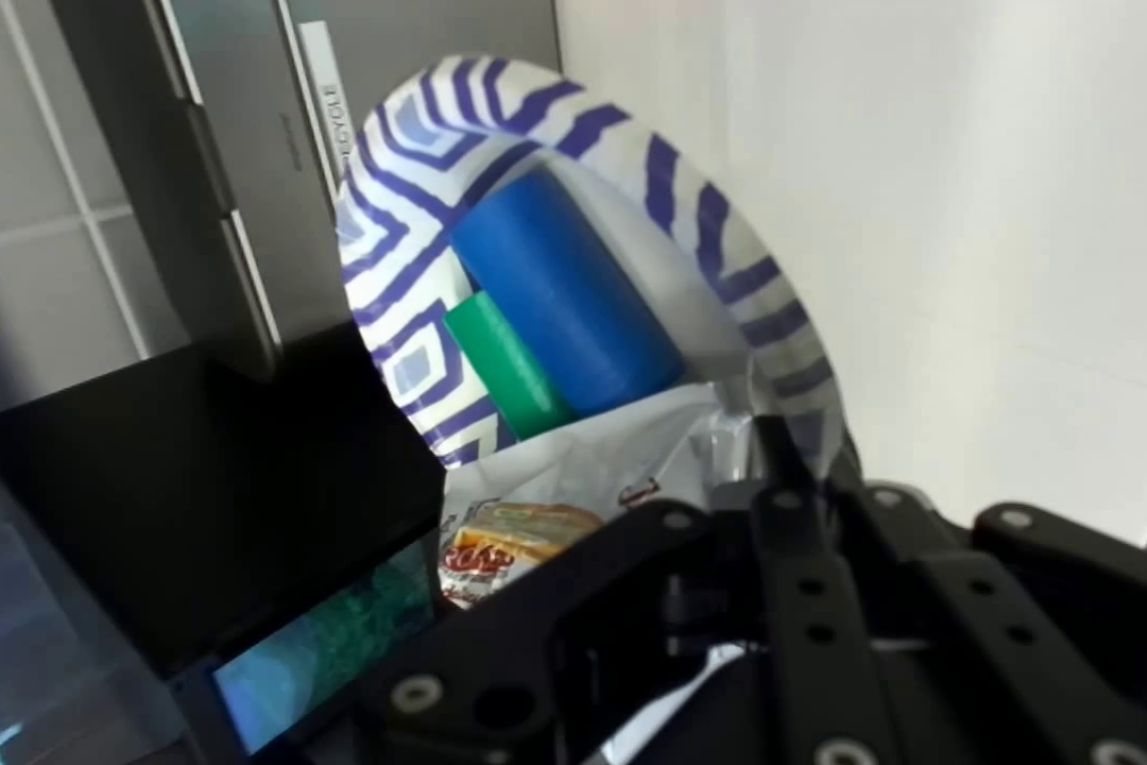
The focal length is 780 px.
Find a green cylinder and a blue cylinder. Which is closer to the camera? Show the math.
Green cylinder: at (526, 396), depth: about 21.2 cm
Blue cylinder: at (530, 248), depth: about 18.3 cm
Comparison: 18.3 < 21.2
Closer: blue cylinder
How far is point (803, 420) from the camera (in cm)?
13.8
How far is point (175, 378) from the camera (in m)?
0.409
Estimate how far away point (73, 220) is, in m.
0.508
